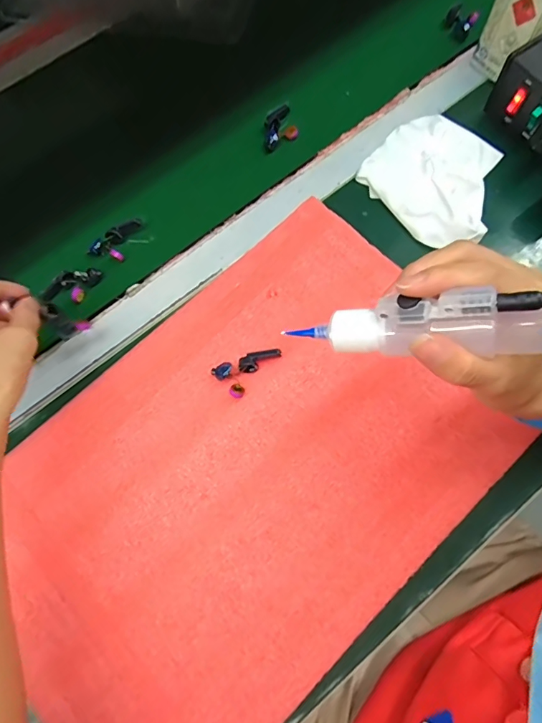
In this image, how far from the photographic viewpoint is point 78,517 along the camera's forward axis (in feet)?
1.093

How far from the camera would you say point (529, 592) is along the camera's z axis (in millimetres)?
290

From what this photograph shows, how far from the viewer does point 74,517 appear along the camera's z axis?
333mm

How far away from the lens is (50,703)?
29.5 cm

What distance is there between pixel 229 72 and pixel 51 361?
0.676m

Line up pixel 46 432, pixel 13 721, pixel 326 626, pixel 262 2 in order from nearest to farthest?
pixel 13 721
pixel 326 626
pixel 46 432
pixel 262 2

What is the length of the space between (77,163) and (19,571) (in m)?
0.751

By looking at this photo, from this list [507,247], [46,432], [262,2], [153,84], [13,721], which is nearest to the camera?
[13,721]

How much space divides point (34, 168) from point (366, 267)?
705mm

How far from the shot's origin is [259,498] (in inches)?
12.95

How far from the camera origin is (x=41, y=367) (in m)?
0.366

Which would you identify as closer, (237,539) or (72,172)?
(237,539)

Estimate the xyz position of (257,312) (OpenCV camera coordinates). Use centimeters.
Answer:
(-1.1, -4.1, 37.4)

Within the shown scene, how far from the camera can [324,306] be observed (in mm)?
369

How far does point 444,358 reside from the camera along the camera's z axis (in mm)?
206

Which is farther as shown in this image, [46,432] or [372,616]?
[46,432]

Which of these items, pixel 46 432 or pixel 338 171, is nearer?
pixel 46 432

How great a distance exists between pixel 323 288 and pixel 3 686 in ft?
1.062

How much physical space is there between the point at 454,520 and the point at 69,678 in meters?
0.284

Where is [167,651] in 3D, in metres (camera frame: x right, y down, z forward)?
(-0.069, 0.194, 0.300)

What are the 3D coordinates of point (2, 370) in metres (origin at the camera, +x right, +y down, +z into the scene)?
(-0.157, 0.005, 0.262)

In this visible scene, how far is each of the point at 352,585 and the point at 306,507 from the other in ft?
0.194

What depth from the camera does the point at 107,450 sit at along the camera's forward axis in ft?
1.138
